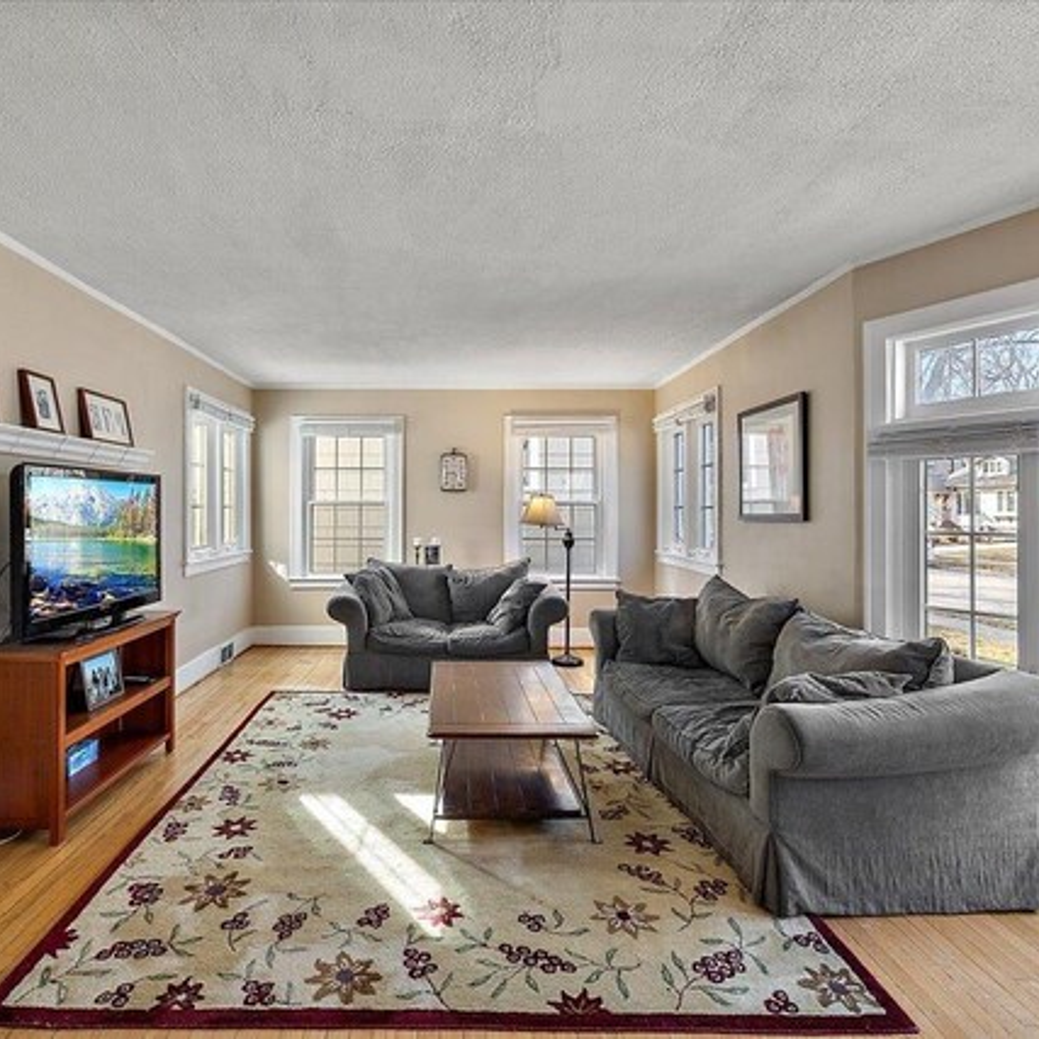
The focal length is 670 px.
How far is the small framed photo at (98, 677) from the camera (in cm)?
301.9
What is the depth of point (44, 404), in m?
3.107
